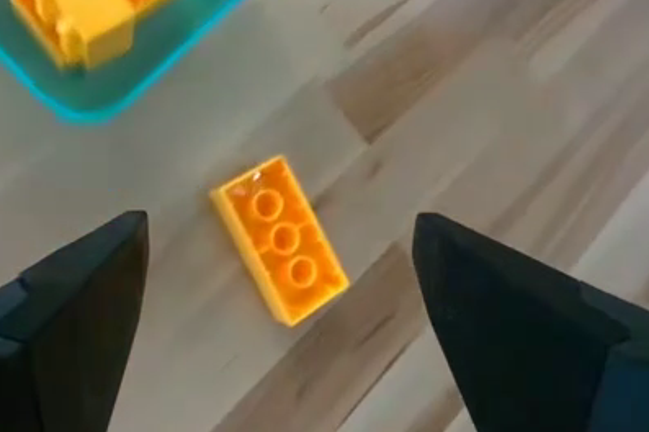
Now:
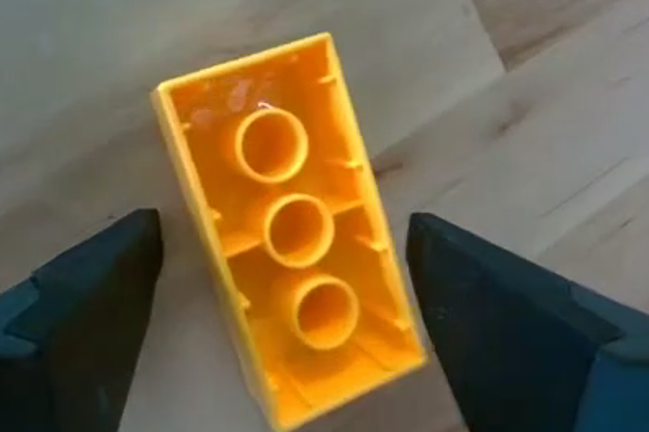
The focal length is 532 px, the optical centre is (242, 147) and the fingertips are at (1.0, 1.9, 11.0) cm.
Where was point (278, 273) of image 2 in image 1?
[280, 258]
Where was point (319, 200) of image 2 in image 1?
[291, 224]
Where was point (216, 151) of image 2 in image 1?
[245, 212]
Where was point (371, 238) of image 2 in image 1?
[316, 236]
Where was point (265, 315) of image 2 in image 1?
[277, 277]
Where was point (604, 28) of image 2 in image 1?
[415, 112]
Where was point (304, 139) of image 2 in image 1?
[281, 200]
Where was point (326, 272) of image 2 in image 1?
[299, 254]
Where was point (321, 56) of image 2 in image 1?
[280, 165]
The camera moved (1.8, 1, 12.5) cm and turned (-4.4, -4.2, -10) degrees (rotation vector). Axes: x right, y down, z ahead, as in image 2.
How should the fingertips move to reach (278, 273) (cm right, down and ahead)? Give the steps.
Match in image 1: (280, 258)
Lens distortion: small
With the camera's turn undone = (280, 258) rotated by (4.4, 4.2, 10) degrees = (302, 225)
Parallax in y = 225 − 273 = -48 px
Pixels from centre = 225 − 147 = 78 px
Depth = (focal length × move down − pixels from centre × move ahead) / parallax = (532 × 1 − 78 × 12.5) / (-48) = (532 − 975) / (-48) = -443 / (-48) = 9.2 cm
Right of the camera = (x − centre x) × depth / focal length = (278 − 242) × 9.2 / 532 = 0.6 cm
Down from the camera = (y − centre y) × depth / focal length = (273 − 147) × 9.2 / 532 = 2.2 cm
From the fingertips = (right, down, depth) − fingertips = (0.6, 2.2, 9.2) − (1.0, 1.9, 11.0) = (-0.4, 0.3, -1.8) cm
Between the fingers? yes
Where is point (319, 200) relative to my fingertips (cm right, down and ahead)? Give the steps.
Match in image 1: (291, 224)
Lens distortion: small
With the camera's turn undone = (291, 224) rotated by (4.4, 4.2, 10) degrees = (319, 194)
Parallax in y = 194 − 200 = -6 px, too small to triangulate
Estimated depth ≈ 9.2 cm
Right of the camera = (x − centre x) × depth / focal length = (319 − 242) × 9.2 / 532 = 1.3 cm
Down from the camera = (y − centre y) × depth / focal length = (200 − 147) × 9.2 / 532 = 0.9 cm
From the fingertips = (right, down, depth) − fingertips = (1.3, 0.9, 9.2) − (1.0, 1.9, 11.0) = (0.3, -1.0, -1.8) cm
Between the fingers? maybe
